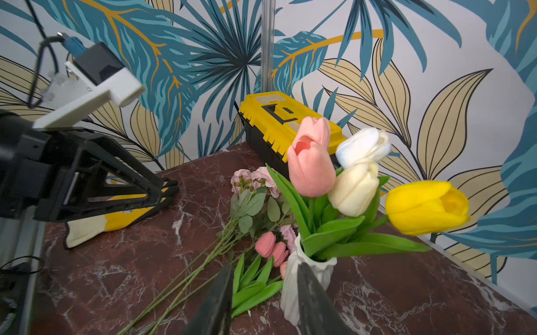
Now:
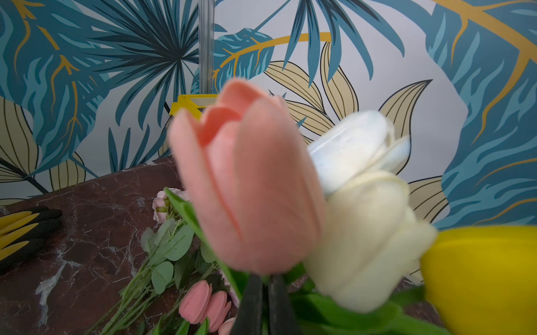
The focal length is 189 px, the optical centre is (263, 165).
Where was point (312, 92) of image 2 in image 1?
[363, 86]
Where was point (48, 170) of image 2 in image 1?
[164, 155]
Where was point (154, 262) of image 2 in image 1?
[239, 215]
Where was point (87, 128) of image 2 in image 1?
[186, 125]
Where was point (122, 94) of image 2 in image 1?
[206, 98]
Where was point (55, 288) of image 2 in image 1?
[181, 226]
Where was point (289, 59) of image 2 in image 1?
[342, 57]
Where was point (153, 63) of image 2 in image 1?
[227, 71]
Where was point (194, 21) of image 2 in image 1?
[257, 30]
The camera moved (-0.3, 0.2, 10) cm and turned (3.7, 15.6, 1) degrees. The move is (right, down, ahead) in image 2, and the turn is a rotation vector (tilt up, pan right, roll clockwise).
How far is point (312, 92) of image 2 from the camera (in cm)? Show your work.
Match in image 1: (363, 86)
Lens distortion: small
With the camera's turn undone = (363, 86) rotated by (-3.7, -15.6, -1) degrees = (302, 106)
Disparity in y = 106 - 92 = 14 px
Pixels from centre = 106 - 165 = -59 px
Depth = (focal length × move down - pixels from centre × move ahead) / disparity = (189 × 0.2 - (-59) × 10) / 14 = (37.8 - (-590)) / 14 = 627.8 / 14 = 44.8 cm
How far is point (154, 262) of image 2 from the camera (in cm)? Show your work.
Match in image 1: (239, 215)
Lens distortion: small, but non-square pixels can throw off triangulation
Depth ≈ 25.1 cm
